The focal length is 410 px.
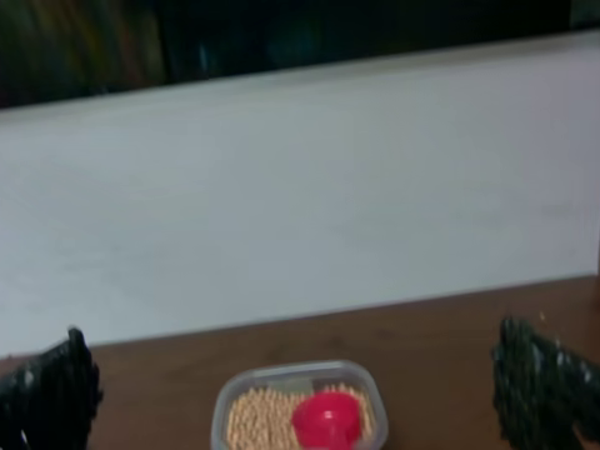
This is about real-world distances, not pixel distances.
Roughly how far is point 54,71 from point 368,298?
567 millimetres

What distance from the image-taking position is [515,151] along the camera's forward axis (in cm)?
61.5

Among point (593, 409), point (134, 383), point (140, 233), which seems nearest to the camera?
point (593, 409)

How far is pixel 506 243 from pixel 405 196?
0.623 ft

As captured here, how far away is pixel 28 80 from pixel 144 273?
312mm

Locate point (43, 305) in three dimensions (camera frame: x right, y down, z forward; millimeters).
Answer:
(-399, 125, 612)

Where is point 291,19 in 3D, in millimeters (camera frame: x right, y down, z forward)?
(-11, -280, 548)

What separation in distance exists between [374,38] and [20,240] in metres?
0.588

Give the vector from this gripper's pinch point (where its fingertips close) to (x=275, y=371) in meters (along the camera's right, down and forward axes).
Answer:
(-0.023, 0.123, 0.340)

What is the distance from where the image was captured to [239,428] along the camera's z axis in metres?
0.383

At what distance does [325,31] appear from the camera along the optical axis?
556 millimetres

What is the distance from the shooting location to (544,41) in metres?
0.574

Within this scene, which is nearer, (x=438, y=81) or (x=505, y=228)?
(x=438, y=81)

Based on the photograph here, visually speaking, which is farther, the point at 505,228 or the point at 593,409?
the point at 505,228

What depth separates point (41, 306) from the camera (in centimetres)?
61.2

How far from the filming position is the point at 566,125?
2.008ft

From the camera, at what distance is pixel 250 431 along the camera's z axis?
0.381 m

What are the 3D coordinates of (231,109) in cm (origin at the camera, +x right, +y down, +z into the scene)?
(-9.4, -15.9, 55.5)

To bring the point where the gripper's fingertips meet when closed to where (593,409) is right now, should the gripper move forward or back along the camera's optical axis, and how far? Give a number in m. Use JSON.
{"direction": "back", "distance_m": 0.031}

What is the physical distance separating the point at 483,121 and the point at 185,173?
1.434 feet

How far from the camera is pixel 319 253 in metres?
0.631

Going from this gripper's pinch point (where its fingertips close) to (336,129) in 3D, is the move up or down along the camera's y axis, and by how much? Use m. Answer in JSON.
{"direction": "up", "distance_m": 0.170}

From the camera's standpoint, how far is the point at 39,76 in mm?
536

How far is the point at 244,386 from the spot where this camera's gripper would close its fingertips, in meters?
0.359

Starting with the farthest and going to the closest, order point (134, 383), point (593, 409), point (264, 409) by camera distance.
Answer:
1. point (134, 383)
2. point (264, 409)
3. point (593, 409)

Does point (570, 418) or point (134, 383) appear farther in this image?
point (134, 383)

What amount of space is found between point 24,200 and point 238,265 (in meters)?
0.321
